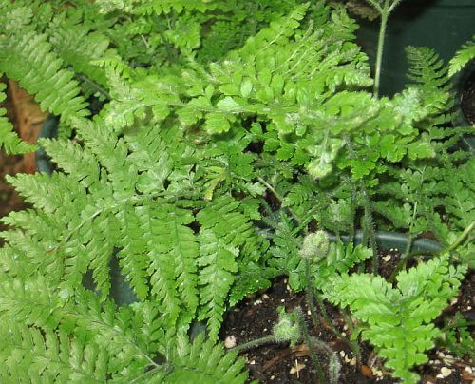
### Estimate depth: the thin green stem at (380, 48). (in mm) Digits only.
589

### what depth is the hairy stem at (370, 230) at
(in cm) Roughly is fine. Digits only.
59

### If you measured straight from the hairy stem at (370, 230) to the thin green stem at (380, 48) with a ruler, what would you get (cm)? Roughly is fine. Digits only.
12

